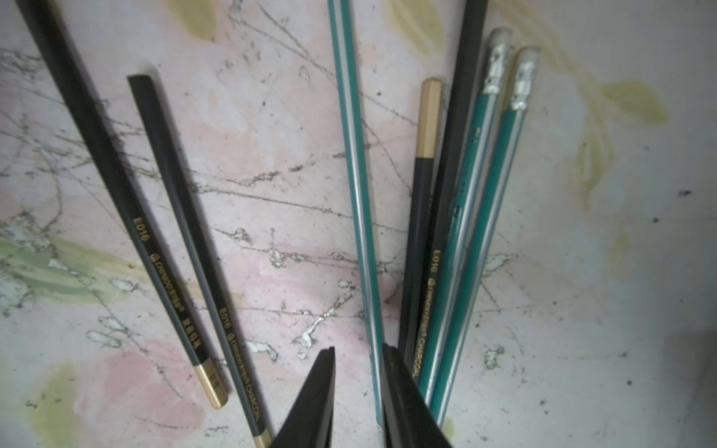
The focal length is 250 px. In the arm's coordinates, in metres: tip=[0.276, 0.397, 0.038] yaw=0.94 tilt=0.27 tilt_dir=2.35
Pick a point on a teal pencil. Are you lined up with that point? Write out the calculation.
Teal pencil: at (526, 66)
Where the gripper would land: (354, 327)
Gap right in the image ≈ 0.059 m
Gap up in the image ≈ 0.100 m
Image right, in the arm's axes = (cos(yaw), sin(yaw)) = (cos(0.94), sin(0.94)) = (0.590, 0.808)
Image up, in the arm's axes = (-sin(yaw), cos(yaw)) = (-0.808, 0.590)
Move = gap right · image right + gap up · image up = 0.059 · (0.590, 0.808) + 0.100 · (-0.808, 0.590) = (-0.046, 0.107) m
New position = tip + move = (0.276, 0.397) + (-0.046, 0.107) = (0.230, 0.504) m
Distance to move = √((-0.046)² + 0.107²) = 0.116 m
Lined up (within 0.02 m)? 0.116 ≥ 0.02, so no
